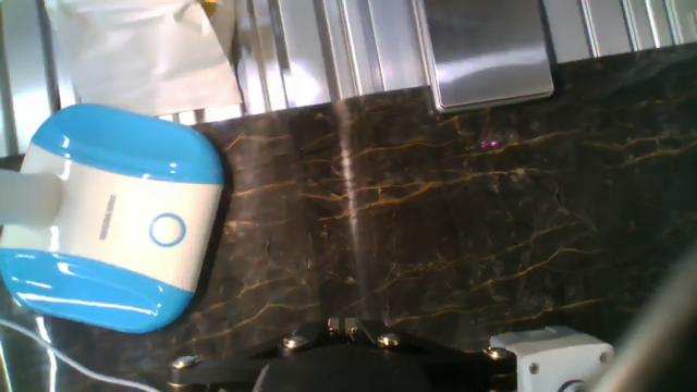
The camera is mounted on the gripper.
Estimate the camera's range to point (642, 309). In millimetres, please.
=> about 427 mm
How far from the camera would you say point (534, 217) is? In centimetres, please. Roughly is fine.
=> about 43 cm
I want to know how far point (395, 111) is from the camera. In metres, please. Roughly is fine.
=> about 0.43 m
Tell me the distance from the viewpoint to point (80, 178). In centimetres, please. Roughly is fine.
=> about 39 cm
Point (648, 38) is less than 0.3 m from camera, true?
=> no
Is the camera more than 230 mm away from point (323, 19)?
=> yes
